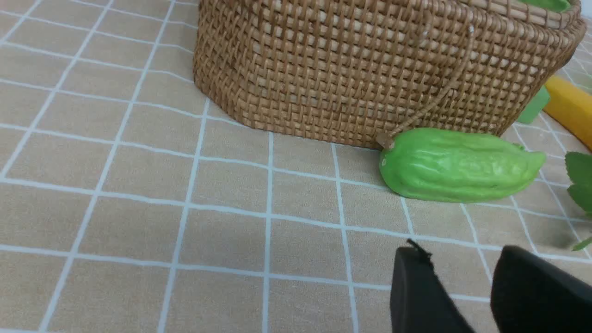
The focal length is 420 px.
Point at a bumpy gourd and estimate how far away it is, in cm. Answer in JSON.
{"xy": [442, 165], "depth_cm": 26.5}
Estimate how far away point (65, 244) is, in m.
0.20
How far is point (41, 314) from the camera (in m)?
0.17
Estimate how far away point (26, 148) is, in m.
0.23
